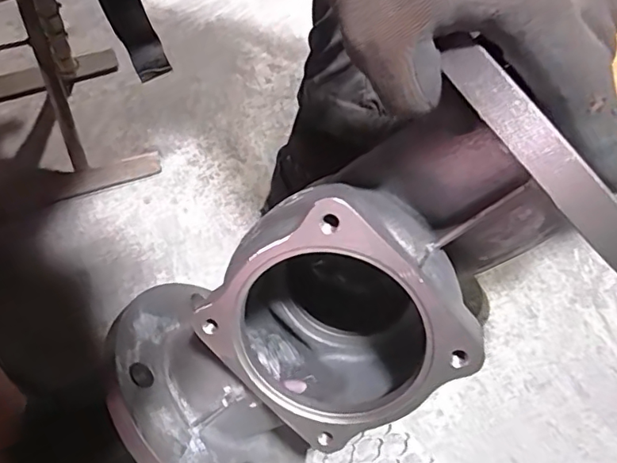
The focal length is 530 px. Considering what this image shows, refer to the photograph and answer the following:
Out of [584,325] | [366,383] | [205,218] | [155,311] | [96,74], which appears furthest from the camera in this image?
[96,74]

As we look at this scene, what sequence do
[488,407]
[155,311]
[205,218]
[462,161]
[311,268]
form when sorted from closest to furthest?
1. [462,161]
2. [155,311]
3. [311,268]
4. [488,407]
5. [205,218]

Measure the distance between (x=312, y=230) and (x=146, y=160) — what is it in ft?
1.433

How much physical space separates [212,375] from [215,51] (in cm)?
60.8

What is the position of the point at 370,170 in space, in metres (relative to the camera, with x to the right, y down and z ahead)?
(0.037, -0.037, 0.326)

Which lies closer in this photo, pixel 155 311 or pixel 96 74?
pixel 155 311

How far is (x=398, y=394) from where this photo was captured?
29.0cm

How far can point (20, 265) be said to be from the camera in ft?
1.759

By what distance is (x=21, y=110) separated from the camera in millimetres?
699

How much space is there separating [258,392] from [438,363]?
10.5 cm

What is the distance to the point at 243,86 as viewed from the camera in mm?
759

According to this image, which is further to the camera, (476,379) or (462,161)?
(476,379)

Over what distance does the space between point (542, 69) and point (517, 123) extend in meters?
0.022

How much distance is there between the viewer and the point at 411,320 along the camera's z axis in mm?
352

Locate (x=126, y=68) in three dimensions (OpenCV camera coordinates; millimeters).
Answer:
(-266, -236, 770)

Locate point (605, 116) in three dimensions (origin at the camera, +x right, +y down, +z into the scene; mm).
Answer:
(116, -44, 219)

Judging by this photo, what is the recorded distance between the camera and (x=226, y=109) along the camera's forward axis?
72.8 cm

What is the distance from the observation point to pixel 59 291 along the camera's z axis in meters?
0.526

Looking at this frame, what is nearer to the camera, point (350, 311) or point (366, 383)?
point (366, 383)

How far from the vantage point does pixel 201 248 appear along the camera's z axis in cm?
57.7

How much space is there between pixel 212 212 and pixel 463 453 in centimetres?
36.1

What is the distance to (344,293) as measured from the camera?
0.436 metres

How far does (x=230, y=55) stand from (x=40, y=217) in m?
0.384
